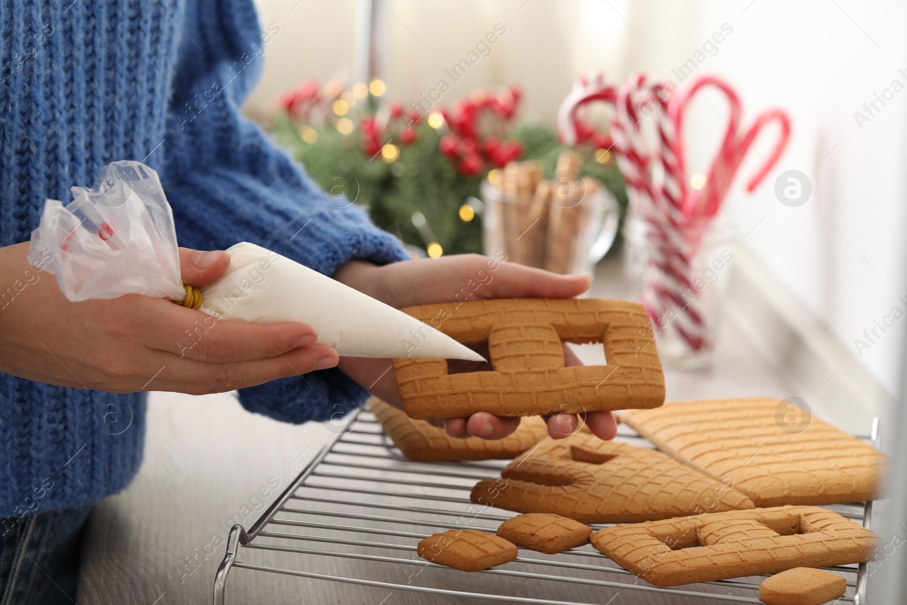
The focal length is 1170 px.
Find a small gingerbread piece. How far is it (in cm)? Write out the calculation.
Pixel: (734, 544)
Edges: (595, 547), (875, 536)
Size in the image = √((875 − 595)² + (547 − 536)²) = 280 px
True size ≈ 13.8 cm
Depth = focal length × true size / size in the image = 1170 × 13.8 / 280 = 57.7 cm
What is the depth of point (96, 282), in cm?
50.7
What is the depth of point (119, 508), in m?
0.73
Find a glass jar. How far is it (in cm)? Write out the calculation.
Pixel: (681, 283)
Edges: (672, 228), (692, 368)
Size in the image = √((692 − 672)² + (368 − 228)²) = 141 px
True size ≈ 11.7 cm
Depth = focal length × true size / size in the image = 1170 × 11.7 / 141 = 97.1 cm
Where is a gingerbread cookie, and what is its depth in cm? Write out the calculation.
Pixel: (604, 483)
Edges: (482, 481), (751, 503)
Size in the image = √((751 − 482)² + (503 − 481)²) = 270 px
True size ≈ 14.8 cm
Depth = focal length × true size / size in the image = 1170 × 14.8 / 270 = 64.1 cm
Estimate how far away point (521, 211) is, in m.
1.04
